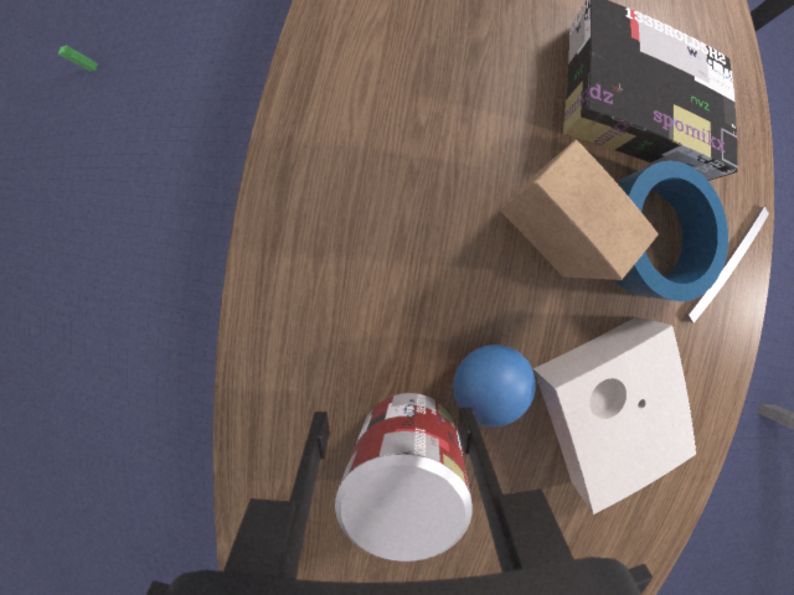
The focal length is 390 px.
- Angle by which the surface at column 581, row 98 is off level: 90°
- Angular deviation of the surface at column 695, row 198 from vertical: 0°
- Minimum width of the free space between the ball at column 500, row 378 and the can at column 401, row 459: 1.2 centimetres
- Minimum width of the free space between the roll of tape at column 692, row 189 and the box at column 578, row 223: 0.5 centimetres
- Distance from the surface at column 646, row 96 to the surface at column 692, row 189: 7.7 centimetres
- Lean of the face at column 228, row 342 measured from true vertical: 90°
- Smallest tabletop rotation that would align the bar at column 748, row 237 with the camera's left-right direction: 43°
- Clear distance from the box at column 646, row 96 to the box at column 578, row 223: 4.8 centimetres
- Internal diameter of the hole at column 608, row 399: 2.9 centimetres
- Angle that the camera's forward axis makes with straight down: 5°
